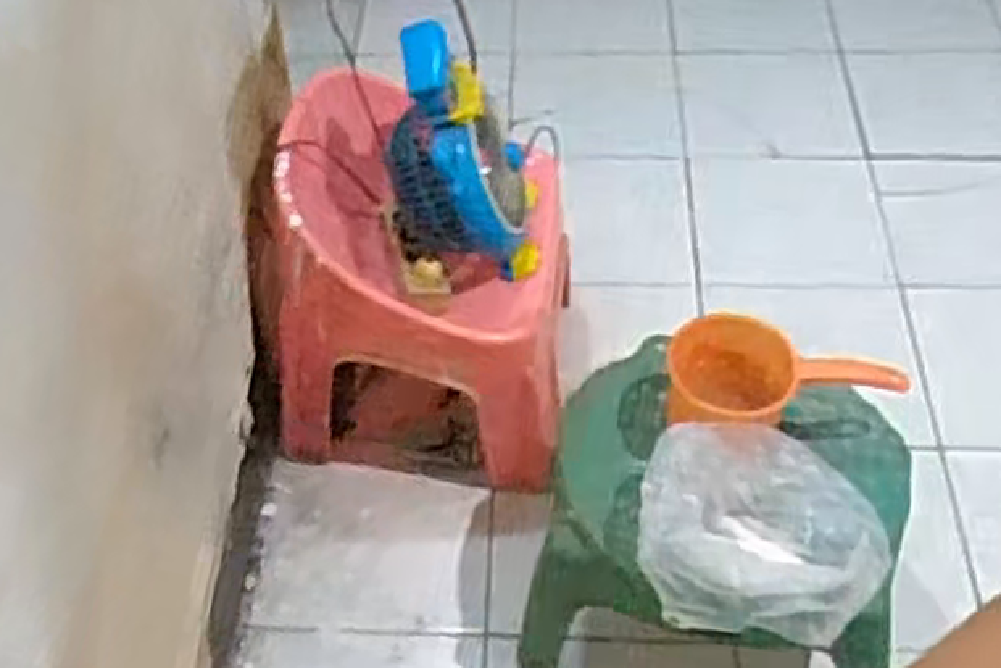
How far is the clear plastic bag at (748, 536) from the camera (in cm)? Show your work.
Edge pixels: (637, 535), (888, 536)
Physical span ≈ 25.0 cm
Span in pixels = √((888 − 637)² + (536 − 535)²) = 251 px
Focal length ≈ 1280 px
Distance = focal length × physical span / span in pixels = 1280 × 25.0 / 251 = 127.5 cm
